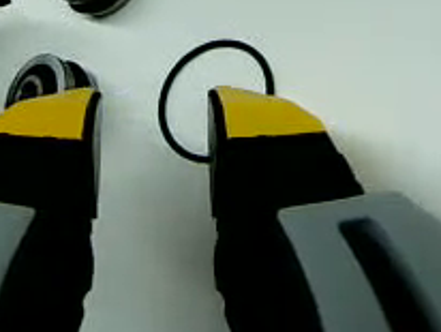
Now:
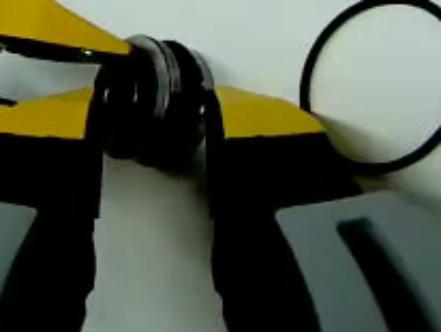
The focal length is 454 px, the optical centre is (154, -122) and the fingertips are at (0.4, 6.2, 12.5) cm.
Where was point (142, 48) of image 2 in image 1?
[48, 65]
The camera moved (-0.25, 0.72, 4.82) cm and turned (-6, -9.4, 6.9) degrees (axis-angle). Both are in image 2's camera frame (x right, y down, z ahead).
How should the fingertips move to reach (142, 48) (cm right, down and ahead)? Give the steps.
Match in image 1: (48, 65)
Lens distortion: too large to triangulate
Depth by eye ≈ 13.2 cm
Right of the camera ≈ -0.4 cm
Down from the camera ≈ 5.2 cm
From the fingertips = (right, down, depth) − fingertips = (-0.4, 5.2, 13.2) − (0.4, 6.2, 12.5) = (-0.8, -1.0, 0.7) cm
If I closed now, would that point be between the fingertips? maybe
